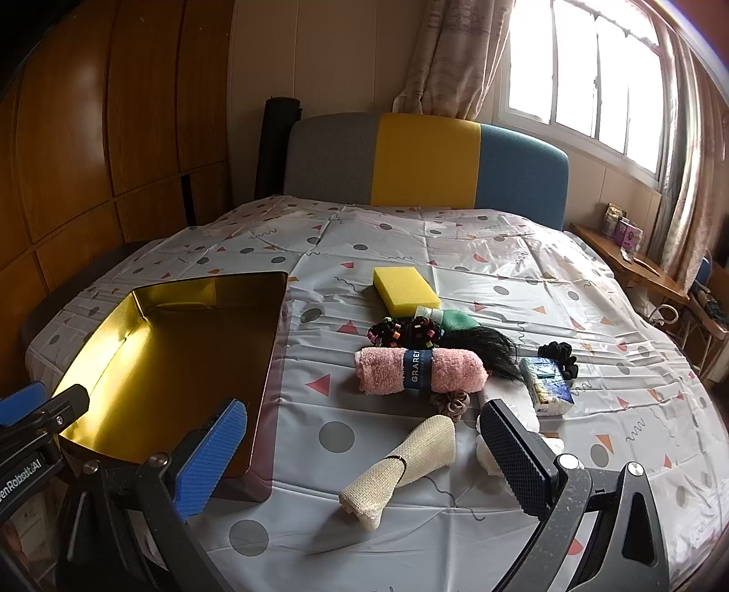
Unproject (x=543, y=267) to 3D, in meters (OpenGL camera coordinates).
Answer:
(0.394, 0.110, -0.516)

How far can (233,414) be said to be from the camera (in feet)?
0.320

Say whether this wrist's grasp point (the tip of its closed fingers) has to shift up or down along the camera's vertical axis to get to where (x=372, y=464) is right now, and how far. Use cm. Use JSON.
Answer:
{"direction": "down", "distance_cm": 8.5}

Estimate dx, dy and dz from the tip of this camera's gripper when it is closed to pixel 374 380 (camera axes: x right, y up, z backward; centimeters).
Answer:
(0.9, -2.2, -12.6)

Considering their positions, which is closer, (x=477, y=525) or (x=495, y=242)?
(x=477, y=525)

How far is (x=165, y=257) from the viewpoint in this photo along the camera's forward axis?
54.6cm

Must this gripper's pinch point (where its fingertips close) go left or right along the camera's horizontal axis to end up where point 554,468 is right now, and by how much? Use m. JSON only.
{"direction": "right", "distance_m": 0.055}

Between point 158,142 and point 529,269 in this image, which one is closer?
point 529,269

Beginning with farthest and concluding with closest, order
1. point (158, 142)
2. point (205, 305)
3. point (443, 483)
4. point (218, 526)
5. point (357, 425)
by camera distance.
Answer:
point (158, 142) → point (205, 305) → point (357, 425) → point (443, 483) → point (218, 526)

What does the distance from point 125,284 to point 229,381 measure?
1.450 ft

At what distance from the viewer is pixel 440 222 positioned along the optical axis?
0.753 meters

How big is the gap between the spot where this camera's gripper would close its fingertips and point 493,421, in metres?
0.060

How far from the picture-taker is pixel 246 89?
101.7 cm

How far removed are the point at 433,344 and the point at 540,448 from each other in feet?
0.764

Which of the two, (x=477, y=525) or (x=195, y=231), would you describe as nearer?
(x=477, y=525)

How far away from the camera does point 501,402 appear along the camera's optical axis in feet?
0.317

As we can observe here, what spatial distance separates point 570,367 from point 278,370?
13.95 inches

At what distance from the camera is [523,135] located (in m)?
0.765

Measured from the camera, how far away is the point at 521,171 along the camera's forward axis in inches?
31.33

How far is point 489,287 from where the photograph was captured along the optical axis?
46.8 centimetres

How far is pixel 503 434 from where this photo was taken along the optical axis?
0.085 metres

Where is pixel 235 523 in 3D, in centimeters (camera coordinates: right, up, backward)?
(-9.6, -15.5, -15.3)

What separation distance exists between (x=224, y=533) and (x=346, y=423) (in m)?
0.147

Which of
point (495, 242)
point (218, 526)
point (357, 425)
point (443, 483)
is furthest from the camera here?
point (495, 242)

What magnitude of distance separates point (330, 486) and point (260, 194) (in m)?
1.244

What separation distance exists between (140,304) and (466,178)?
1.007 metres

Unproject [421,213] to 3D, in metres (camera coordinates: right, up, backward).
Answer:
(0.189, 0.339, -0.859)
